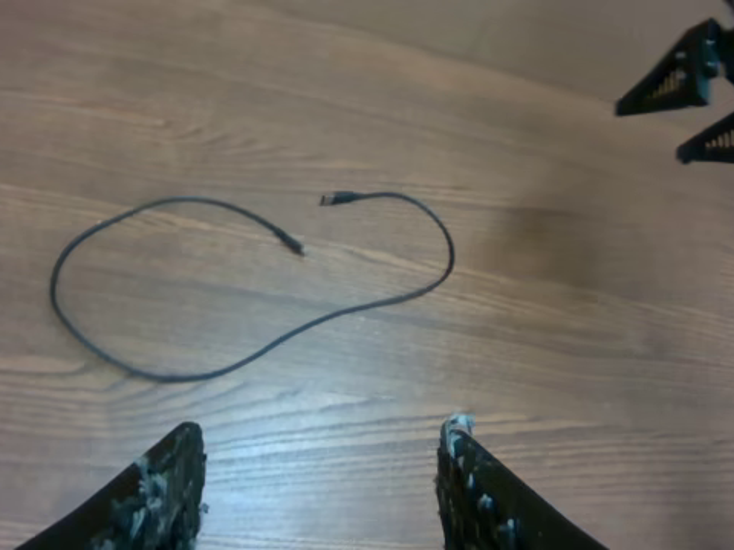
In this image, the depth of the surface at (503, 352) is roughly 543mm.
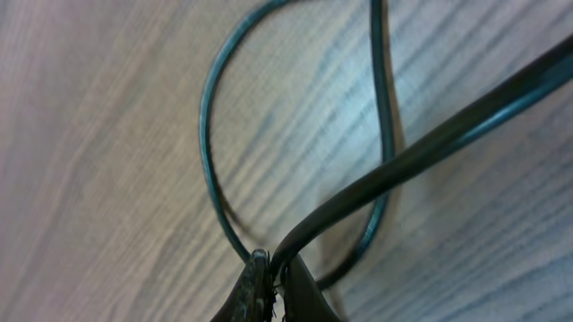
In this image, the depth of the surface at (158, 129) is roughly 183mm.
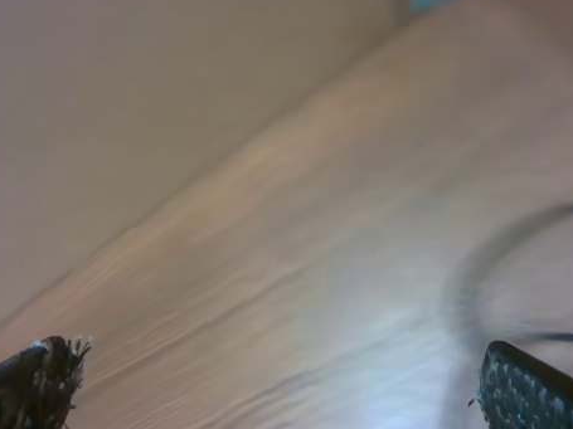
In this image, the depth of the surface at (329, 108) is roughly 438mm.
